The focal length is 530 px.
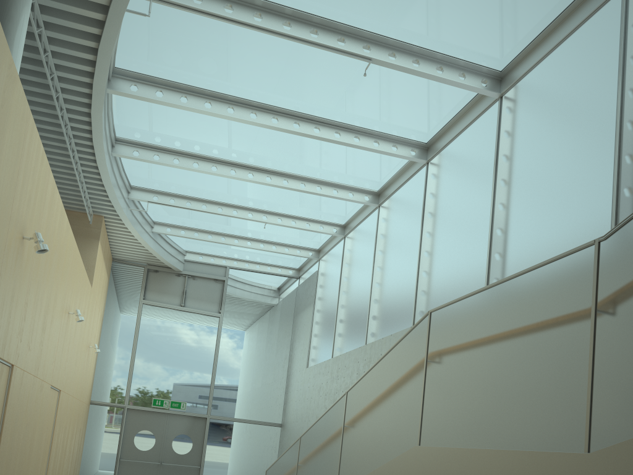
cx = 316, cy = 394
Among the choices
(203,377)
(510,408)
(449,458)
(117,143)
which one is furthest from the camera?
(203,377)

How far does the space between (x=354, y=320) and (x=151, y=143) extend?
4.47m

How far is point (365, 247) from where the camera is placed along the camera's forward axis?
9838 mm

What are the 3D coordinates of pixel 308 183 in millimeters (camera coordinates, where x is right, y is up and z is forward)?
(-133, 3648, 9066)

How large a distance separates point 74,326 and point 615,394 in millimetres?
8096

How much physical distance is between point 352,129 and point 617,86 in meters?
3.75

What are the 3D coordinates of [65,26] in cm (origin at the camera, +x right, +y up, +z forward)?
(-248, 363, 519)

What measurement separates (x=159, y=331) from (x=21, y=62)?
7.71 meters

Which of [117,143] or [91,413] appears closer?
[117,143]

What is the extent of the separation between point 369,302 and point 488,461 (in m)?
6.58

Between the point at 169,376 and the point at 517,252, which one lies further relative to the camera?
the point at 169,376

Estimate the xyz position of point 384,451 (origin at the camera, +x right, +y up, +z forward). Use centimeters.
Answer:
(56, -46, 432)

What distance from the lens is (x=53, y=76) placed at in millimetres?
5814

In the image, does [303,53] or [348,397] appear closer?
[348,397]

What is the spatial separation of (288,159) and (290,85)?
1885 mm

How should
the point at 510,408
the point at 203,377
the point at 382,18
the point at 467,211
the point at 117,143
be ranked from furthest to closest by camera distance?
1. the point at 203,377
2. the point at 117,143
3. the point at 467,211
4. the point at 382,18
5. the point at 510,408

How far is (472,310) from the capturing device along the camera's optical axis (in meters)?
3.39

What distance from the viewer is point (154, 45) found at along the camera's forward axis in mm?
5966

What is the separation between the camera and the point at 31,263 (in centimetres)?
515

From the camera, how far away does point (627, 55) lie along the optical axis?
14.8 ft

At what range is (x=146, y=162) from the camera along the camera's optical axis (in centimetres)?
879

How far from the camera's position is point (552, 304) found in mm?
2701

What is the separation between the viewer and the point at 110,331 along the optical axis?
12704 millimetres
